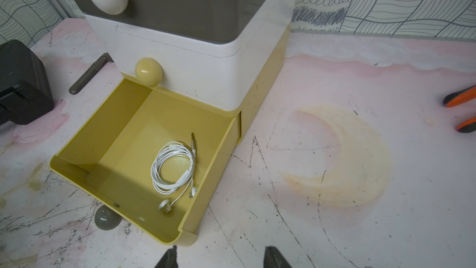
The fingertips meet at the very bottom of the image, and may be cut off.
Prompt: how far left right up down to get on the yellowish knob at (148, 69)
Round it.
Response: Left by 8cm; up by 8cm

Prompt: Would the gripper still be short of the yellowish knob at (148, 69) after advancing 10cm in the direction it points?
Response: Yes

